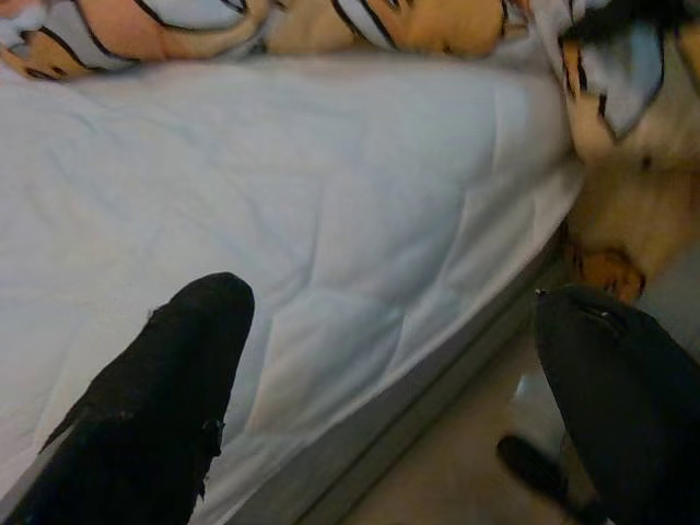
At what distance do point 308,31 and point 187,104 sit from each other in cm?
12.7

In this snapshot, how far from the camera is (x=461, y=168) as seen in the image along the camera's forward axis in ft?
1.21

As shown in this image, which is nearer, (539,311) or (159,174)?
(539,311)

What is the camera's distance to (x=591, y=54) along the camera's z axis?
36.1 cm

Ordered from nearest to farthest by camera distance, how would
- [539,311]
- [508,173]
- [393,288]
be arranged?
[539,311] < [393,288] < [508,173]

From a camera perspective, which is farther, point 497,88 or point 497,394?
point 497,394

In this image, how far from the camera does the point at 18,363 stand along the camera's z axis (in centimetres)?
27.6

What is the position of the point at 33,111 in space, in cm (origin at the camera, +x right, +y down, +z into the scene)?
(-29.2, -14.1, 40.8)

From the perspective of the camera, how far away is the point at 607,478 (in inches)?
2.77

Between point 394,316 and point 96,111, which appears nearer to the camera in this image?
point 394,316

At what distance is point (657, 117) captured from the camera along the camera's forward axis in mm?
358

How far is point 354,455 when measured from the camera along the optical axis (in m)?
0.48

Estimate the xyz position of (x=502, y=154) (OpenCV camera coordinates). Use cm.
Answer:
(13.1, -9.5, 38.4)

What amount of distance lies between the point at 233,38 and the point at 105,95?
0.426ft

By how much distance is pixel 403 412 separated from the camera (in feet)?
1.78

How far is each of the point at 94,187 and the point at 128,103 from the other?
10.1 cm

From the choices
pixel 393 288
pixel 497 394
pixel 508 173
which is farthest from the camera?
pixel 497 394

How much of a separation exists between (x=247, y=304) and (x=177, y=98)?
0.36 metres

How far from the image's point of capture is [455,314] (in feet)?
1.30

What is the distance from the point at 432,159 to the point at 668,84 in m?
0.20

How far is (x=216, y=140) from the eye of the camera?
36.8 centimetres

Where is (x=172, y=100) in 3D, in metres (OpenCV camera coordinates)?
(-0.161, -0.148, 0.400)

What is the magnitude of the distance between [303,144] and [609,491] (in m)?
0.33
